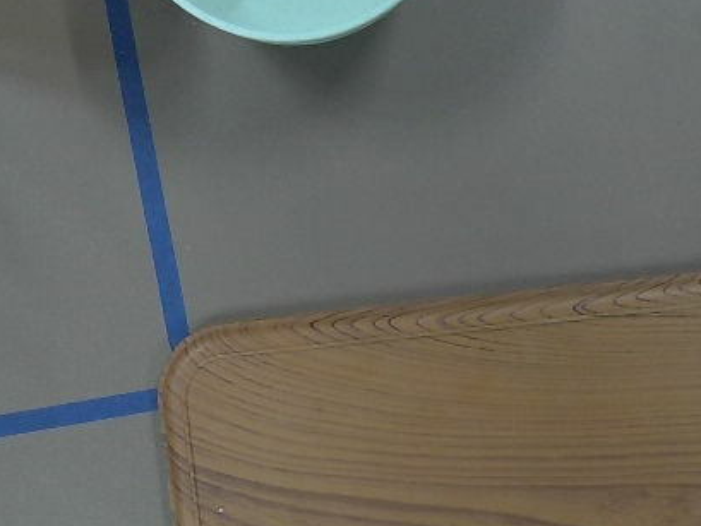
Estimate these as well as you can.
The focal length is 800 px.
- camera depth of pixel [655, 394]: 34 centimetres.
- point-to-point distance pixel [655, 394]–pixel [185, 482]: 21 centimetres.
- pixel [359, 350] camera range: 35 centimetres.
